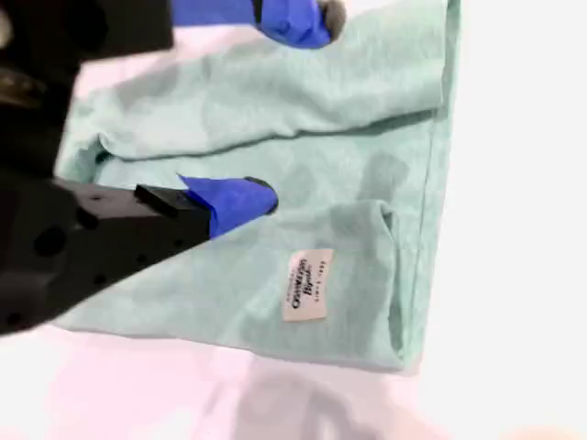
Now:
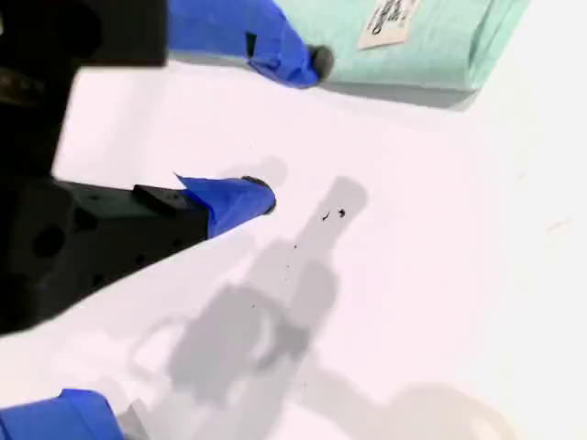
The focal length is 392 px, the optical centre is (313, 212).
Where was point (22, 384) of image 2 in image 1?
out of view
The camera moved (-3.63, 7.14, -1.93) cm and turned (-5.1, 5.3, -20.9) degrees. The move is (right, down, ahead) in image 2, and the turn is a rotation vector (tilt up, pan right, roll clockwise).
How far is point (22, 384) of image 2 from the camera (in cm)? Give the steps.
In image 1: out of view, so can't triangulate
Depth ≈ 21.6 cm
